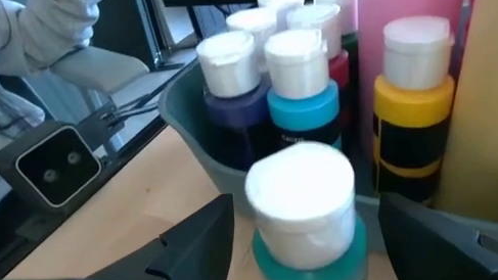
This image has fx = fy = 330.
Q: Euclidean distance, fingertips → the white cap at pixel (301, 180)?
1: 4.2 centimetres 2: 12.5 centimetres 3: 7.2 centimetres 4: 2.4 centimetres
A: 4
